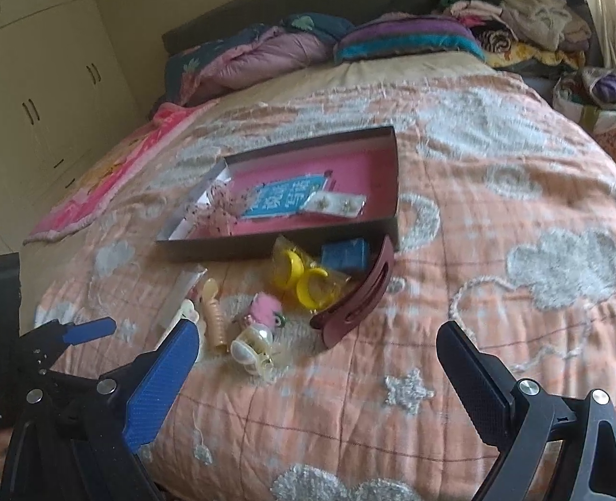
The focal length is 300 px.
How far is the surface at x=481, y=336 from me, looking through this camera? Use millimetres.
Around 190 millimetres
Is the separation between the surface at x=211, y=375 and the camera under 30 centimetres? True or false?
True
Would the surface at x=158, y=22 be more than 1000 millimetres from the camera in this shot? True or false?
True
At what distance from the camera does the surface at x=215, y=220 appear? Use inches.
Around 14 inches
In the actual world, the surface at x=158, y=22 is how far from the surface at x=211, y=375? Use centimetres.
Around 292 centimetres
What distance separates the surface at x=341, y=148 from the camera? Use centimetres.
Around 44 centimetres
